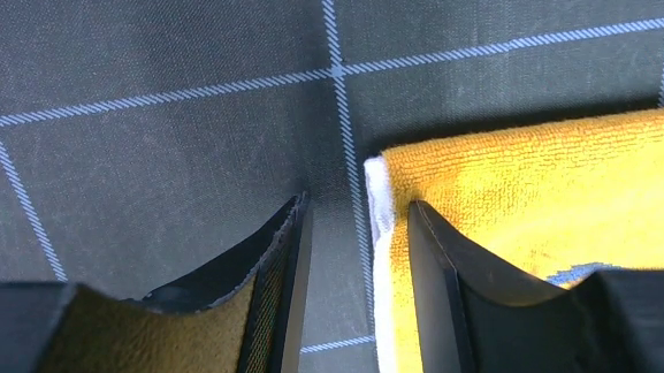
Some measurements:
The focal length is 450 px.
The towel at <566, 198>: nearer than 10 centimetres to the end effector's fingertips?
Yes.

